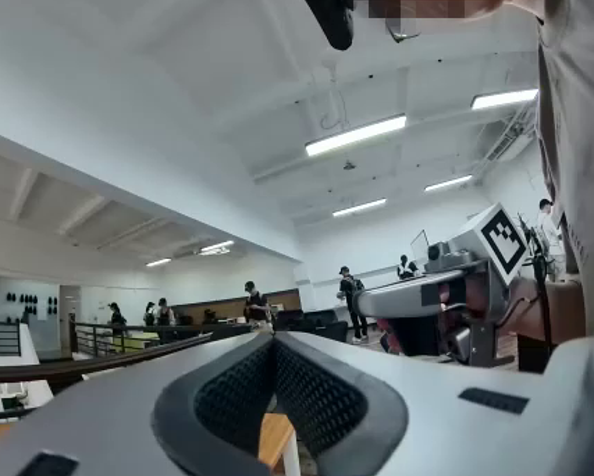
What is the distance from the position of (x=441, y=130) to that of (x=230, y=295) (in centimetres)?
613.1

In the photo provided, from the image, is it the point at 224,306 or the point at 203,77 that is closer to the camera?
the point at 203,77

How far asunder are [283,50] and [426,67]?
1964mm

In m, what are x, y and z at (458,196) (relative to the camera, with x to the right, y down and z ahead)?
(4.538, -1.105, 5.156)

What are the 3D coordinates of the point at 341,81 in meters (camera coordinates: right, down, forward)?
(0.592, -1.935, 2.239)

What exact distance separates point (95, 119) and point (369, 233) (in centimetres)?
556.9

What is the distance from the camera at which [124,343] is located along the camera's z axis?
3.093 m

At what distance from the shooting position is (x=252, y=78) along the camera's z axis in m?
2.056

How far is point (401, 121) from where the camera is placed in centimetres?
207.8

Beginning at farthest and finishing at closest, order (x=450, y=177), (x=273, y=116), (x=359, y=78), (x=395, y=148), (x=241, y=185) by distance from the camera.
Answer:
(x=450, y=177) > (x=395, y=148) > (x=241, y=185) > (x=273, y=116) > (x=359, y=78)

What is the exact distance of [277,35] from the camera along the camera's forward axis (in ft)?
5.386

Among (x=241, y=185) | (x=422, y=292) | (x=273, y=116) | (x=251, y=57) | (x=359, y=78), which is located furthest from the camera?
(x=241, y=185)

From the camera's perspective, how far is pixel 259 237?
3.304m

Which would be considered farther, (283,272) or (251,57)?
(283,272)

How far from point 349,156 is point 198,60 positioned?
2.786 meters

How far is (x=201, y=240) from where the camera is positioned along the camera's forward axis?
546.9cm

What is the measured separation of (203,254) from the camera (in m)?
5.475

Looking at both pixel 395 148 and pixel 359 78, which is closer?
pixel 359 78

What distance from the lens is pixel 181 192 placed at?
1803 mm

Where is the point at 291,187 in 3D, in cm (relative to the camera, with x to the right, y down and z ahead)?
(-10.4, -102.1, 414.6)

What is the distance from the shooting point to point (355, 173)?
4.099 meters

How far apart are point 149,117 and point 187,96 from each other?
852mm

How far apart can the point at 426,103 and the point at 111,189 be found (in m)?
4.127
